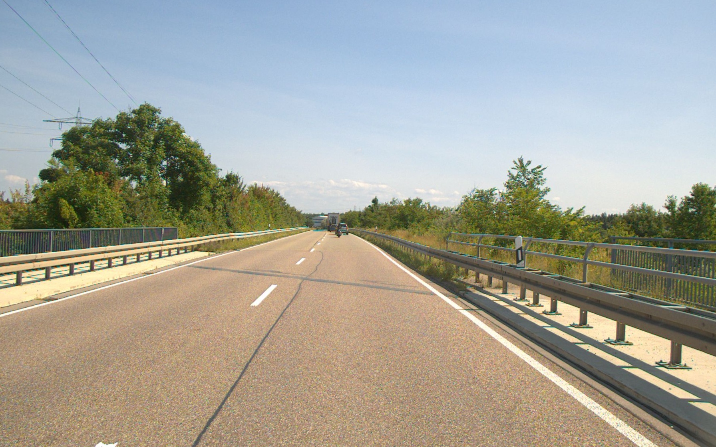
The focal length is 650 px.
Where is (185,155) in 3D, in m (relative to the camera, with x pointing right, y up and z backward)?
(-11.37, 4.27, -42.70)

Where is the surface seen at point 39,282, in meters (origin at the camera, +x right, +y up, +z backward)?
(-7.23, -1.27, -14.71)

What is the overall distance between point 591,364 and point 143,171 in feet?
110

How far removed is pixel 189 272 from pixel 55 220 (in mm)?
10765

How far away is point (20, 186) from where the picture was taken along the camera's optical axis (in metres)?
28.3

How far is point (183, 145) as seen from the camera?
4360 centimetres

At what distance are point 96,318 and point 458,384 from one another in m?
6.48

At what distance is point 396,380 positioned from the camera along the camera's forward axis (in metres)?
6.41

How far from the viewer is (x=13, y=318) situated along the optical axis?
33.5 feet

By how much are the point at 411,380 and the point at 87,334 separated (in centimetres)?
481

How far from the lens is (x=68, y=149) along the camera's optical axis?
39.7 m

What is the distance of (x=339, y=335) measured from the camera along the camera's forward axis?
8868 millimetres

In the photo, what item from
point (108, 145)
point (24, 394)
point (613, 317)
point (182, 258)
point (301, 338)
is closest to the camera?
point (24, 394)

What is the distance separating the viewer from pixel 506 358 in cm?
750

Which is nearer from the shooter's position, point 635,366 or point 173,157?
point 635,366

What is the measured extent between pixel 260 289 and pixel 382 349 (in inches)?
299

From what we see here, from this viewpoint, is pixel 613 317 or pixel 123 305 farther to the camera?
pixel 123 305

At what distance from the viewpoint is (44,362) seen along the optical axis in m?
7.04

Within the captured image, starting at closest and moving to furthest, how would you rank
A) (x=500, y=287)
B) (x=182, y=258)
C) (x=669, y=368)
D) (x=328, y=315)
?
(x=669, y=368) → (x=328, y=315) → (x=500, y=287) → (x=182, y=258)

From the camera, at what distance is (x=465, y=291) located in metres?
14.5

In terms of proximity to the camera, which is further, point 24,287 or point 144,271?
point 144,271

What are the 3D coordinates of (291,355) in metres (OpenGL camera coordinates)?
(-0.78, -1.48, -7.57)

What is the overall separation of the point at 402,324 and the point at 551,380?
3.78 meters
